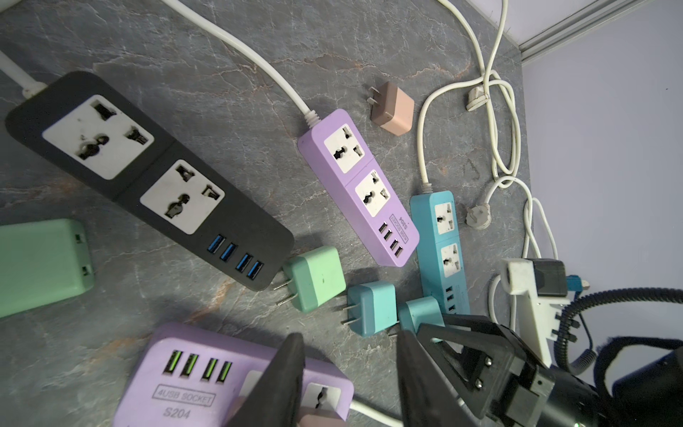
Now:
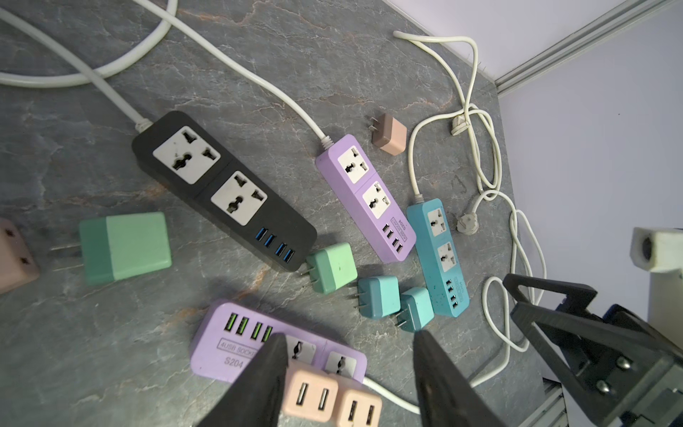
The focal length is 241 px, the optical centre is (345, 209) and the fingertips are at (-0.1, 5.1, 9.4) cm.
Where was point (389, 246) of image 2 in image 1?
[386, 249]
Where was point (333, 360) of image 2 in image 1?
[311, 394]
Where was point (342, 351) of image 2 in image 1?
[323, 381]
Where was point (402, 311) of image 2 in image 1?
[396, 324]
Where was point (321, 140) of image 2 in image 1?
[304, 115]
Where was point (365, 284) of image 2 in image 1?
[356, 295]
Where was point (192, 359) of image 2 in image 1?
[116, 416]
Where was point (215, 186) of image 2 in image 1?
[146, 181]
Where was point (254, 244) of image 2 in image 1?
[207, 259]
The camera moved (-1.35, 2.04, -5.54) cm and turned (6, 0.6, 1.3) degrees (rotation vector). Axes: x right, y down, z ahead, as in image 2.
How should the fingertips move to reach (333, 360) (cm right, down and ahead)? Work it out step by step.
Same point in image 1: (311, 394)
Lens distortion: small
With the camera's turn undone = (311, 394) rotated by (-6, -0.6, -1.3) degrees = (310, 439)
Parallax in y = 439 - 360 = 79 px
Pixels from centre = 439 - 209 = 230 px
Depth = (focal length * move down - pixels from centre * move ahead) / parallax = (241 * 2.04 - 230 * (-5.54)) / 79 = (491.64 - (-1274.2)) / 79 = 1765.84 / 79 = 22.4 cm
Right of the camera ~ -1.2 cm
Down from the camera ~ 13.2 cm
From the fingertips = (right, down, depth) - fingertips = (-1.2, 13.2, 22.4) - (-0.1, 5.1, 9.4) = (-1.1, 8.1, 13.0) cm
Between the fingers? no
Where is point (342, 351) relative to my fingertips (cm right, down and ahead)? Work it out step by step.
Same point in image 1: (323, 381)
Lens distortion: small
With the camera's turn undone = (323, 381) rotated by (-6, -0.6, -1.3) degrees = (323, 423)
Parallax in y = 423 - 351 = 72 px
Pixels from centre = 423 - 209 = 214 px
Depth = (focal length * move down - pixels from centre * move ahead) / parallax = (241 * 2.04 - 214 * (-5.54)) / 72 = (491.64 - (-1185.56)) / 72 = 1677.2 / 72 = 23.3 cm
Right of the camera ~ -0.4 cm
Down from the camera ~ 12.8 cm
From the fingertips = (right, down, depth) - fingertips = (-0.4, 12.8, 23.3) - (-0.1, 5.1, 9.4) = (-0.3, 7.7, 13.9) cm
Between the fingers? no
